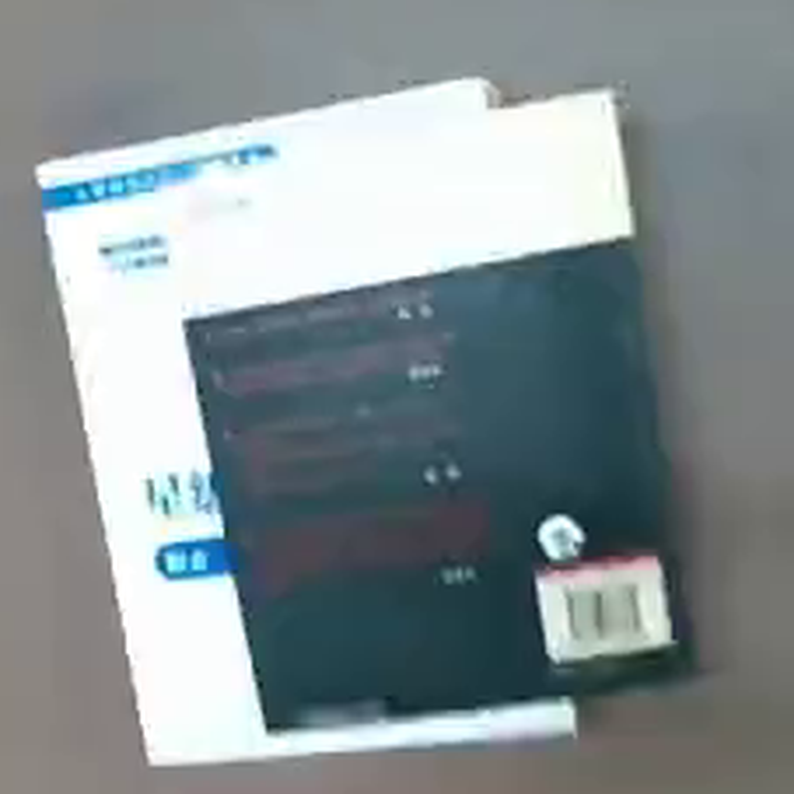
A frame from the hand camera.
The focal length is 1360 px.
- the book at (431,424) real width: 15.9cm
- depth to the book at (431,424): 48.2cm
